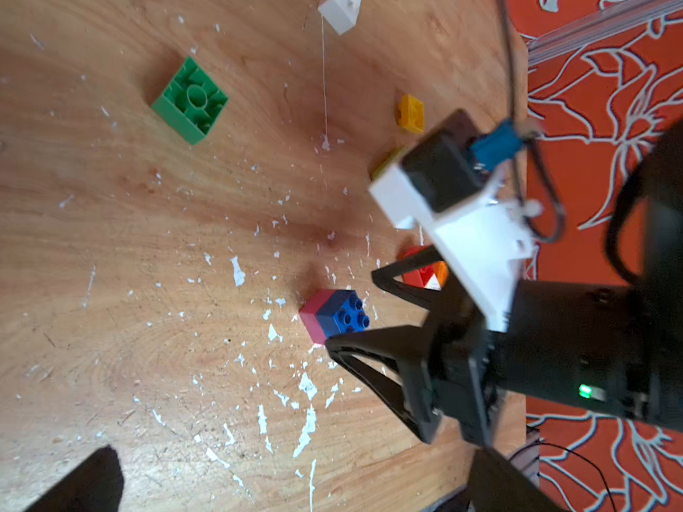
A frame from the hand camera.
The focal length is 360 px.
Q1. Q: distance between point [131, 219] and point [191, 365], in centimeters?
A1. ~9.2 cm.

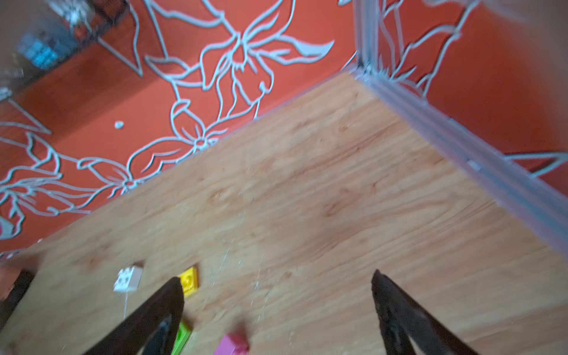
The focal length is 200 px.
Q2. Q: distance between point [88, 223] and point [174, 295], in centimeters?
A2. ~63.4 cm.

